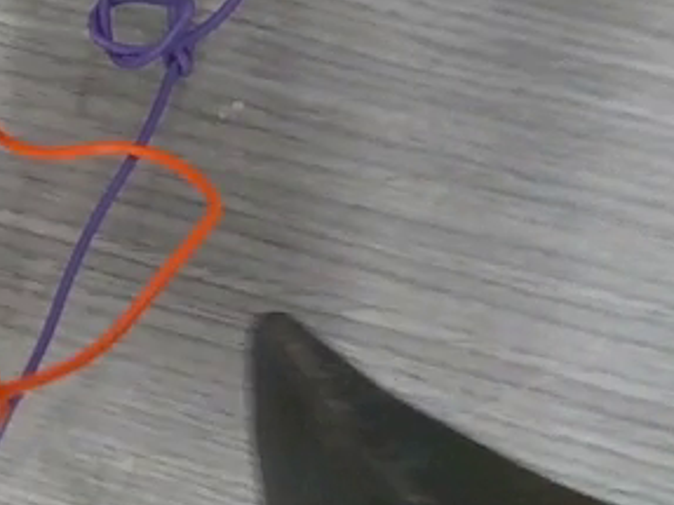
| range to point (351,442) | 96 mm |
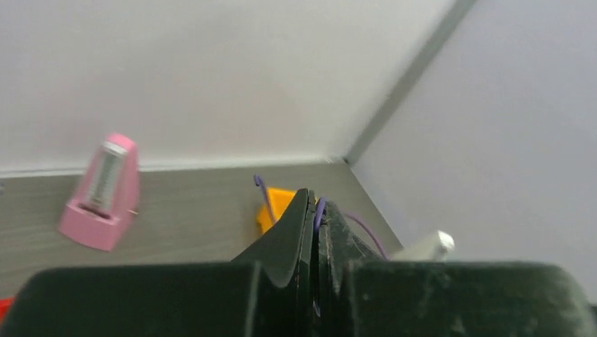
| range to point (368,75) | 989 mm |
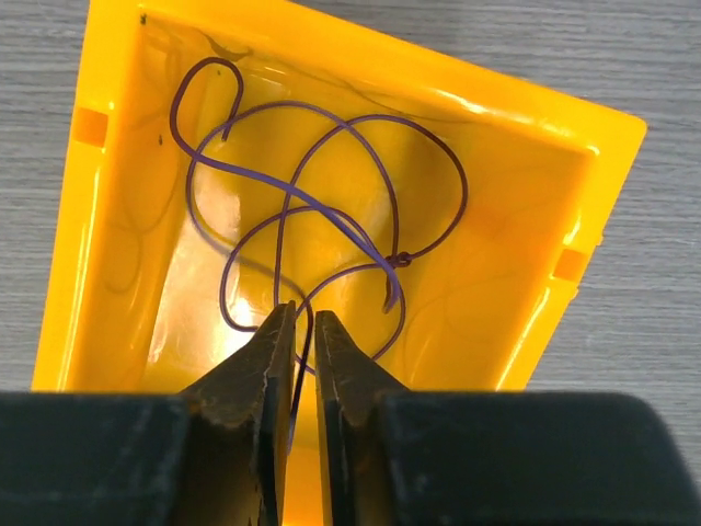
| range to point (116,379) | 150 mm |
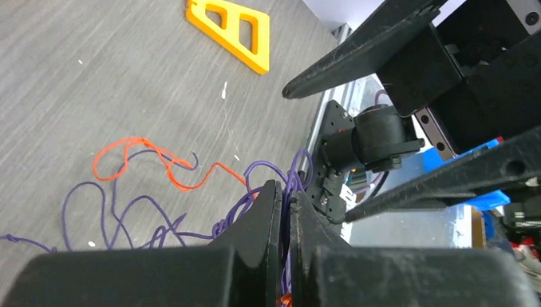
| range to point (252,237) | 89 mm |
